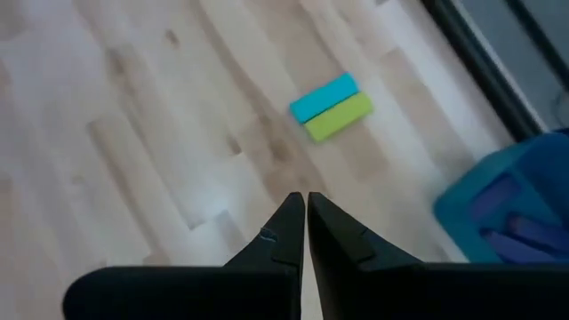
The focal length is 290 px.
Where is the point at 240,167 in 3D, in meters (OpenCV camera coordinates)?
(-0.045, 0.011, 0.310)

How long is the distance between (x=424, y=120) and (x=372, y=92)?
0.068m

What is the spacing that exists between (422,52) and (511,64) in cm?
129.0

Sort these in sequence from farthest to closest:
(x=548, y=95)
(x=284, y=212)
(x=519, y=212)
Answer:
(x=548, y=95)
(x=519, y=212)
(x=284, y=212)

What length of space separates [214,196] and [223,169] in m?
0.029

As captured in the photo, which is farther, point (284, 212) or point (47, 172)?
point (47, 172)

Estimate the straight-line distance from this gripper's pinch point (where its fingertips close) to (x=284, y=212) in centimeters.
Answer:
2.5

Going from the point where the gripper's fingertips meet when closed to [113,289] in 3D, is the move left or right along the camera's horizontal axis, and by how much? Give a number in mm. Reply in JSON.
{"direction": "left", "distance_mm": 30}

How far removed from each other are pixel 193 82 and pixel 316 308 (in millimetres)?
274

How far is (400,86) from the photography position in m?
0.331

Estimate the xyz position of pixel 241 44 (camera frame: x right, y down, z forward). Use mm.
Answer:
(-47, -128, 328)

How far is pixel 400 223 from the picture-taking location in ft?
1.018

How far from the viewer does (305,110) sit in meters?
0.307

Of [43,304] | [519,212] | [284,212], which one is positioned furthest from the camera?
[519,212]

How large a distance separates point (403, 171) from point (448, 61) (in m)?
0.143

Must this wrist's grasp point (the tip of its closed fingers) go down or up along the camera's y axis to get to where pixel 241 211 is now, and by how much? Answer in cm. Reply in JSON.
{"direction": "down", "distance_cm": 3.8}

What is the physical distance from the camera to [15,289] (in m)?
0.283

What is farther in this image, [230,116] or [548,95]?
[548,95]

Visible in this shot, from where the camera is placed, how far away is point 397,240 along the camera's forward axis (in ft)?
1.010

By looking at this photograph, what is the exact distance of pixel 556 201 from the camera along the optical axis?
1.009ft

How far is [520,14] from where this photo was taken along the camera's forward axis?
130.2cm

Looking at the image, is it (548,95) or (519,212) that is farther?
(548,95)

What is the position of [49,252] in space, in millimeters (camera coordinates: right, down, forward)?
(-236, 96, 288)

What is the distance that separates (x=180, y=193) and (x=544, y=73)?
164.5 centimetres

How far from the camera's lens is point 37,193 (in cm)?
29.5

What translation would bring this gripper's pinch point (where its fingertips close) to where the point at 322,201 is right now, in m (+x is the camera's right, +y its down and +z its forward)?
(0.003, -0.004, -0.013)

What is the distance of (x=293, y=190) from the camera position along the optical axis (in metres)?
0.309
